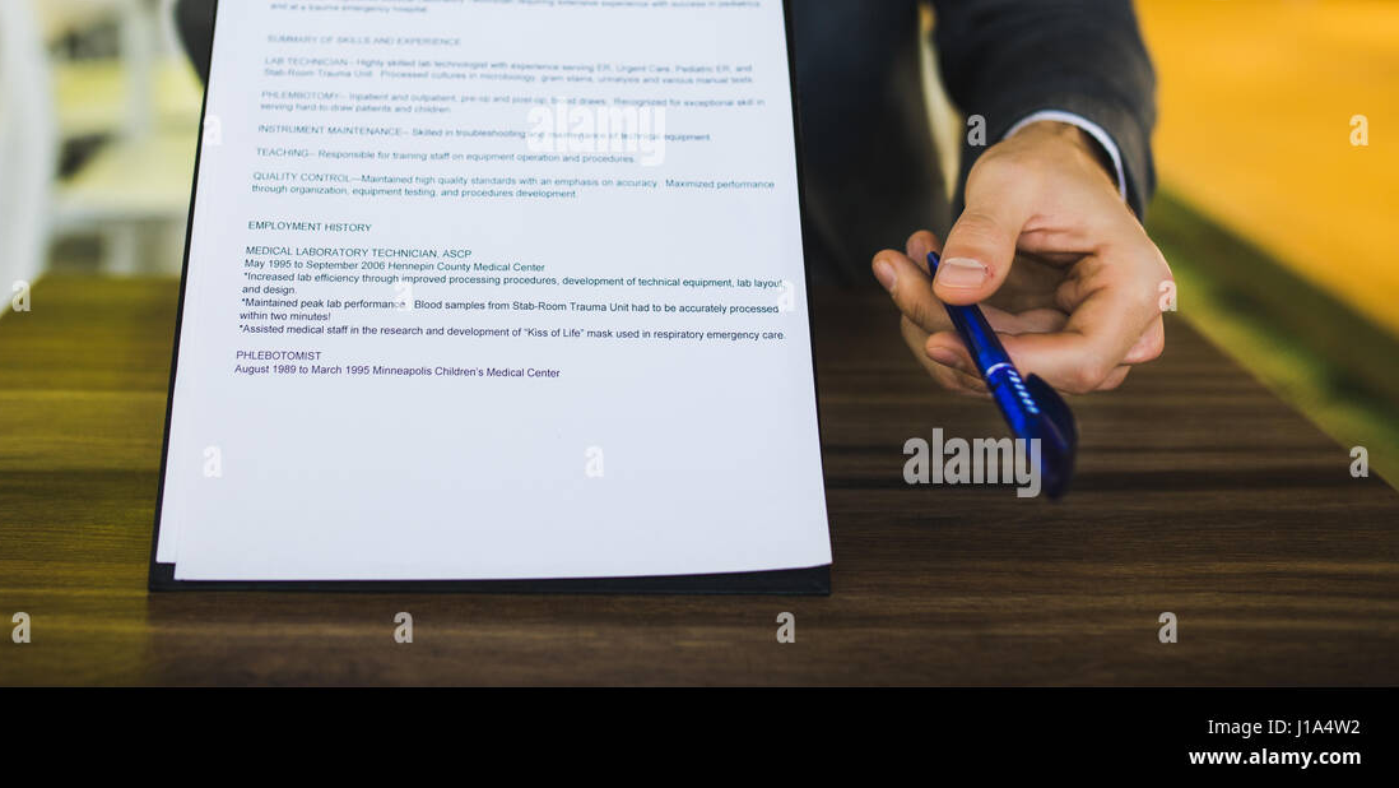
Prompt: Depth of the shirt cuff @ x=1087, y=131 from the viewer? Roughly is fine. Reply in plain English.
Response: It's about 90 cm away.

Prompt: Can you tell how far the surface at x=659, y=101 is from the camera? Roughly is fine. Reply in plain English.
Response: About 73 cm.

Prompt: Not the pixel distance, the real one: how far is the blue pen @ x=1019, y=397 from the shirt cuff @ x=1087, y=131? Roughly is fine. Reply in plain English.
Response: Roughly 25 cm in a straight line.

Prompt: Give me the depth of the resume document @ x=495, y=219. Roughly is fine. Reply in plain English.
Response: I'd estimate 71 cm.

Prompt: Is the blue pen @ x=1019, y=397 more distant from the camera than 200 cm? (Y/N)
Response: N

